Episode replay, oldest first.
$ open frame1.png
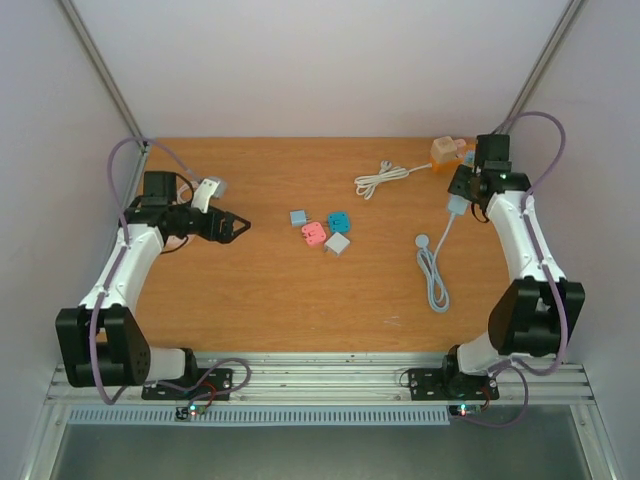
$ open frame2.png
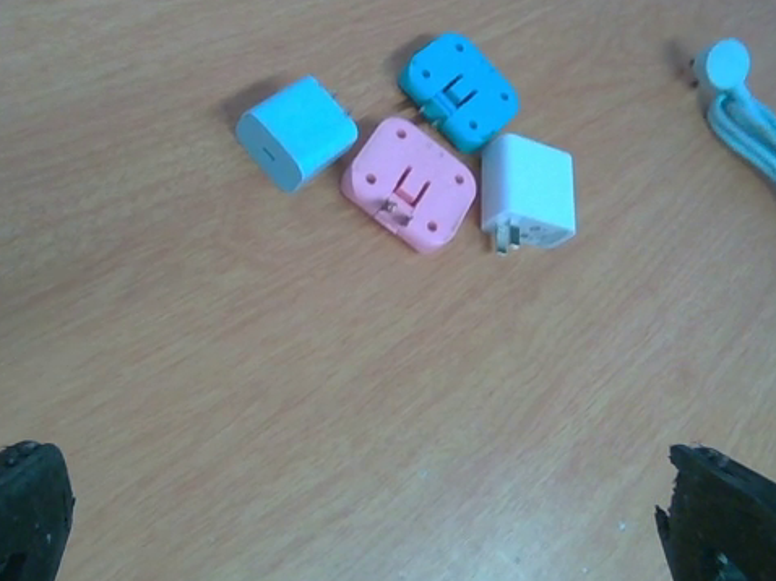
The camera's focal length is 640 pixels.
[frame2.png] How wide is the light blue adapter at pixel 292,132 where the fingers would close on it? about 5.0 cm
